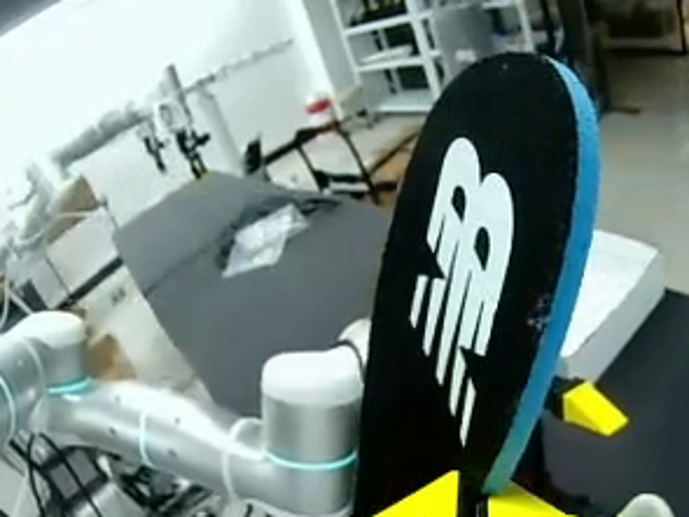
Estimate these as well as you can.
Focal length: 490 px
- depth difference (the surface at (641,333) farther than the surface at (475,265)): 1.8 ft
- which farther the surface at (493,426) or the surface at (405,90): the surface at (405,90)
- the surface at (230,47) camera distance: 15.4 ft
